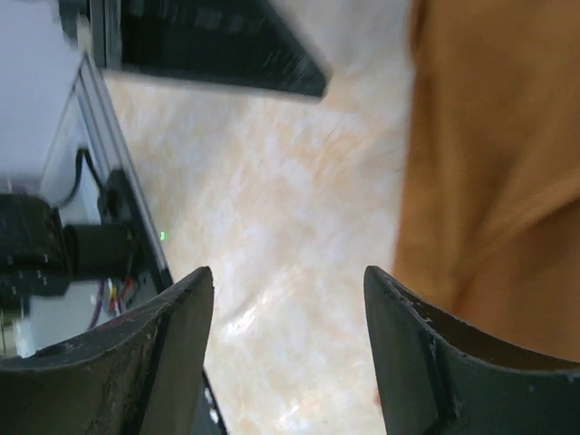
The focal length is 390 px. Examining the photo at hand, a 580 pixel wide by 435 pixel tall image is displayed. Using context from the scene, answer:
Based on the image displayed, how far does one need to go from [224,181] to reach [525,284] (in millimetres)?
232

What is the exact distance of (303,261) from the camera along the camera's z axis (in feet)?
0.866

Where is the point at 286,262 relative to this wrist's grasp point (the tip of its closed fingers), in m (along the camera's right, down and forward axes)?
(-0.002, 0.010, 0.126)

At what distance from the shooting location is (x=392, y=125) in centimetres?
21.8

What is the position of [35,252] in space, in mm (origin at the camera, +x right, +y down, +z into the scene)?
(-213, 29, 331)

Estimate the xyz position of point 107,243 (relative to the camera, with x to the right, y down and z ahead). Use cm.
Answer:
(-18.3, 2.6, 39.6)

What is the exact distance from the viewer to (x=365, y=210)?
0.230 meters

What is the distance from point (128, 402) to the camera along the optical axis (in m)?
0.073

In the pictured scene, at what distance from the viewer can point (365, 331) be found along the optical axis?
229 millimetres

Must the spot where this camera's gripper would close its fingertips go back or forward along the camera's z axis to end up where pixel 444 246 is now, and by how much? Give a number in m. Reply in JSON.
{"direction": "forward", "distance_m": 0.036}

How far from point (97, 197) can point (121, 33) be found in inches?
16.26

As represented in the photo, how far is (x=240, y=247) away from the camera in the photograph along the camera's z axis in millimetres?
311

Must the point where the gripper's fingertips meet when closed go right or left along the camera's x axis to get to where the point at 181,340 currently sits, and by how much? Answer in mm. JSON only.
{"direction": "left", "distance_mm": 29}

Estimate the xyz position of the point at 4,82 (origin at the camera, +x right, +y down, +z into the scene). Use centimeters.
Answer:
(-38.9, -18.5, 54.0)

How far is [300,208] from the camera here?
266 millimetres

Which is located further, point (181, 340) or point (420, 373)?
point (181, 340)

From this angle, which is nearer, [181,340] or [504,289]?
[181,340]

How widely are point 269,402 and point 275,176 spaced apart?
0.542 feet

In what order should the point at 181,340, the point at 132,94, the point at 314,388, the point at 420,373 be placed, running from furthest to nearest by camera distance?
the point at 132,94, the point at 314,388, the point at 181,340, the point at 420,373

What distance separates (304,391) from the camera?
0.858 feet

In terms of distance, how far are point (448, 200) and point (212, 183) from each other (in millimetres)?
210

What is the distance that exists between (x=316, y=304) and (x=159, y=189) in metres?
0.229

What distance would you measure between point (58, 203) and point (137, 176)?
0.885 ft

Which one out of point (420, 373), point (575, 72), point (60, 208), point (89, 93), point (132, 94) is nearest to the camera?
point (420, 373)

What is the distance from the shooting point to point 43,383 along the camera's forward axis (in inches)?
1.91

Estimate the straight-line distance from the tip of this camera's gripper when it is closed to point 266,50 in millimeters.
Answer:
88
